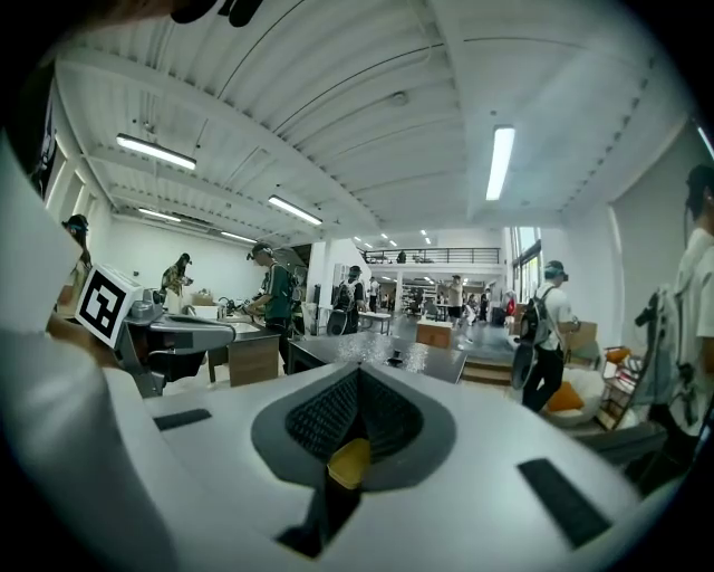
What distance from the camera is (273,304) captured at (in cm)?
153.8

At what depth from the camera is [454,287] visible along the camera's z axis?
393.1 centimetres

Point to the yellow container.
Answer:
(348, 460)

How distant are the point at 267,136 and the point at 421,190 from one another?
7.006ft

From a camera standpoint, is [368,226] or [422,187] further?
[368,226]

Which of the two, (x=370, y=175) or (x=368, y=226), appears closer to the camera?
(x=370, y=175)

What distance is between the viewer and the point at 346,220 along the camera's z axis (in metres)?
3.568

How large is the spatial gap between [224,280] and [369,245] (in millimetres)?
4461

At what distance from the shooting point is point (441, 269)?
416.3cm

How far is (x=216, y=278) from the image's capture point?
13.404 ft

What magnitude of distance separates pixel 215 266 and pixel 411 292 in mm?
5705

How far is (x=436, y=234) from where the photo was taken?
13.729 feet

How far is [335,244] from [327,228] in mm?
462

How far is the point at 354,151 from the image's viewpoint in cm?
166.8

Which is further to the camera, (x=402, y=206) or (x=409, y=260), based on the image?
(x=409, y=260)

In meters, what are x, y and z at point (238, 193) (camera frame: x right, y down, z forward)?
(-2.247, -1.654, 2.511)

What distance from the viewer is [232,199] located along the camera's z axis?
248.1 centimetres

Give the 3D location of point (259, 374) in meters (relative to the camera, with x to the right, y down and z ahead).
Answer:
(-0.849, 0.779, 1.204)
